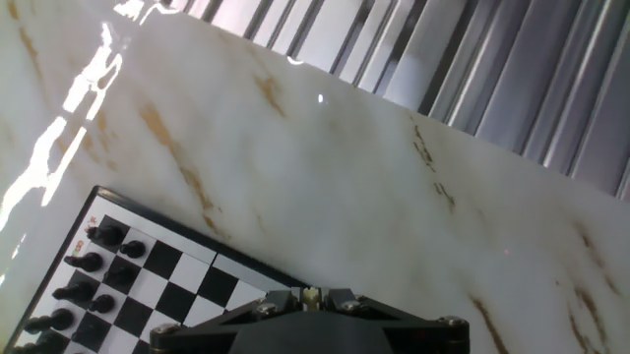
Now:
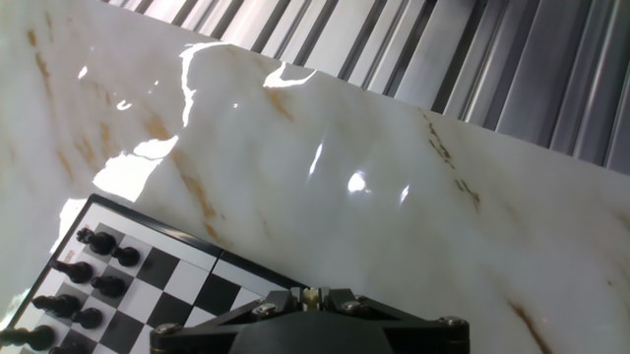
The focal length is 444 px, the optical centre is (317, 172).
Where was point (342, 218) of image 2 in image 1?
[330, 216]
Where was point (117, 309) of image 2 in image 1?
[128, 295]
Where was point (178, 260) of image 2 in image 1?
[181, 253]
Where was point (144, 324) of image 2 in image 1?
[152, 309]
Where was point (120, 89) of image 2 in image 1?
[112, 74]
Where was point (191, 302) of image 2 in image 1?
[194, 291]
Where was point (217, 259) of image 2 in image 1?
[216, 253]
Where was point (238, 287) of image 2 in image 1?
[236, 279]
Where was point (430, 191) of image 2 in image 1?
[411, 193]
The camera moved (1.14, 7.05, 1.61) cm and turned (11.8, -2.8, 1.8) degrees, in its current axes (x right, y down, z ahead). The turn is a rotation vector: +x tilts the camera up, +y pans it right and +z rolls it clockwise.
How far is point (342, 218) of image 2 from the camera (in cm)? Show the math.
In image 1: (330, 216)
Lens distortion: small
With the camera's turn undone = (330, 216) rotated by (-11.8, 2.8, -1.8) degrees = (356, 311)
Parallax in y = 311 - 218 = 93 px
Pixels from centre = 311 - 172 = 139 px
Depth = (focal length · move down - pixels from centre · move ahead) / parallax = (444 · 7.05 - 139 · 1.61) / 93 = (3130.2 - 223.79) / 93 = 2906.41 / 93 = 31.3 cm
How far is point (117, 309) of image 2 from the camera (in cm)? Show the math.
In image 1: (128, 295)
Lens distortion: small
With the camera's turn undone = (128, 295) rotated by (-11.8, 2.8, -1.8) degrees = (144, 403)
Parallax in y = 403 - 309 = 94 px
Pixels from centre = 403 - 172 = 231 px
Depth = (focal length · move down - pixels from centre · move ahead) / parallax = (444 · 7.05 - 231 · 1.61) / 94 = (3130.2 - 371.91) / 94 = 2758.29 / 94 = 29.3 cm
